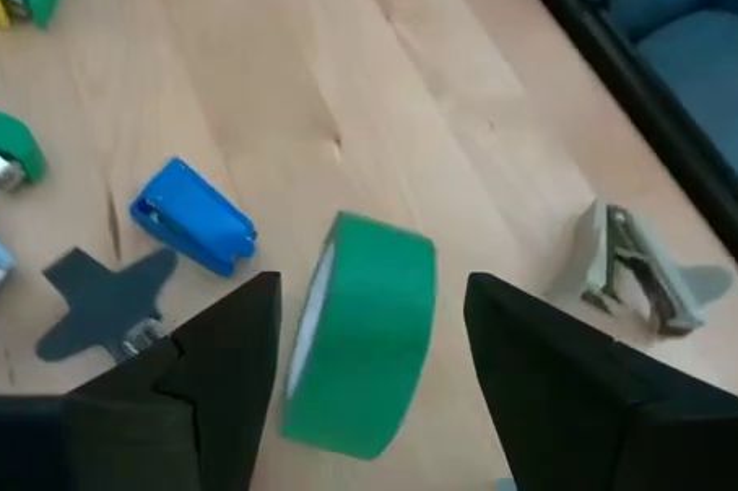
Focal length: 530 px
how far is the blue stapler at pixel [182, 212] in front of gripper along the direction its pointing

49 millimetres

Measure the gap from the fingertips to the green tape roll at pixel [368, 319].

5 millimetres

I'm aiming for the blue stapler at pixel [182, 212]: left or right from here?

left

